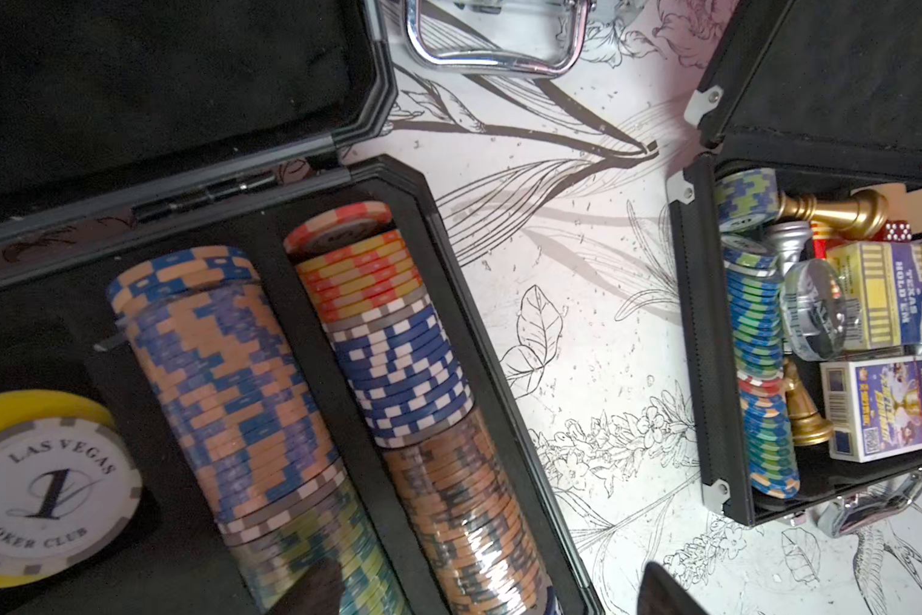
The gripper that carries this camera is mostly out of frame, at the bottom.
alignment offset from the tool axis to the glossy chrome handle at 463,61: left by 1.5 centimetres, then up by 12.0 centimetres
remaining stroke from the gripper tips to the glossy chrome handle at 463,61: 19.6 centimetres
